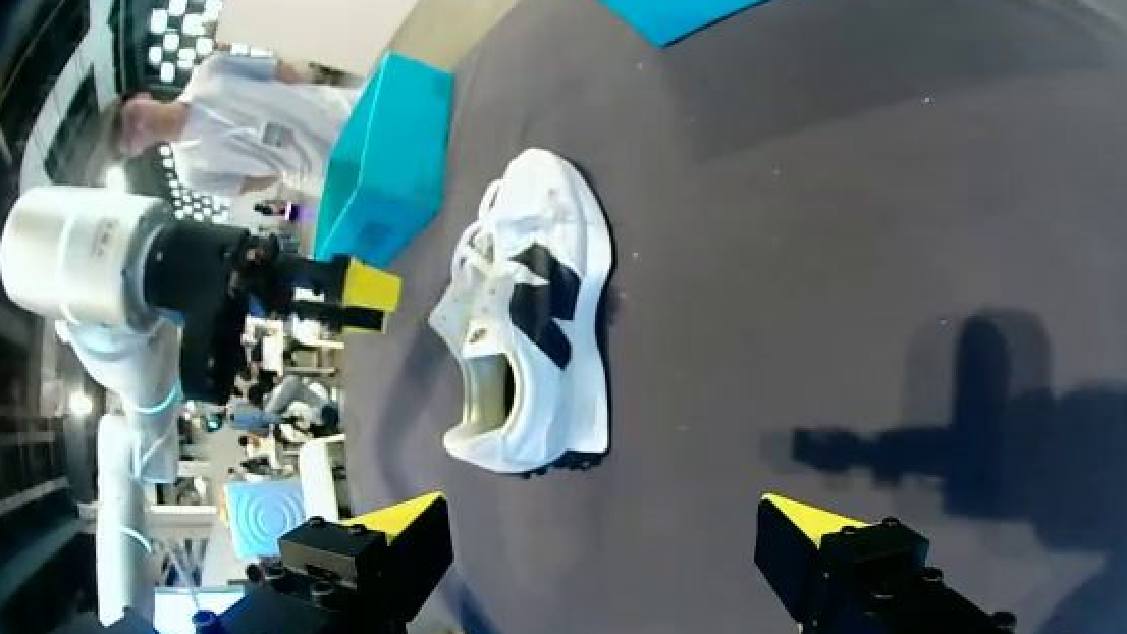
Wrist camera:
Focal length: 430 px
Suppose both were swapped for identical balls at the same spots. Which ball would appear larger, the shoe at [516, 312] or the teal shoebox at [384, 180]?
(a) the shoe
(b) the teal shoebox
a
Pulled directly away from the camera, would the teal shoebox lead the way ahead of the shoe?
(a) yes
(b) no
a
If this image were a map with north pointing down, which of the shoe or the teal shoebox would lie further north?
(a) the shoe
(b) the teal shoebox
a
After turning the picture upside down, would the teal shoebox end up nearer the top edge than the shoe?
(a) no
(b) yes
a
